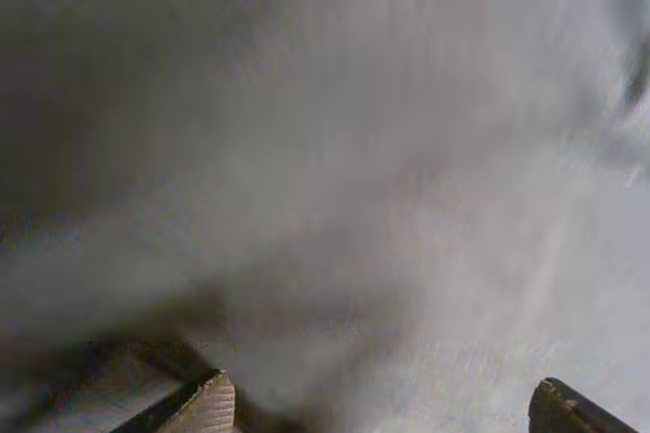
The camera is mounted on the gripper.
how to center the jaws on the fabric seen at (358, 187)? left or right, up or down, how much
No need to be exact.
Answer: 7 millimeters to the left, 29 millimeters up
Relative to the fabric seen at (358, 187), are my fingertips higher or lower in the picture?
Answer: lower
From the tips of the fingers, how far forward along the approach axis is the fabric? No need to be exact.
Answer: 55 millimeters
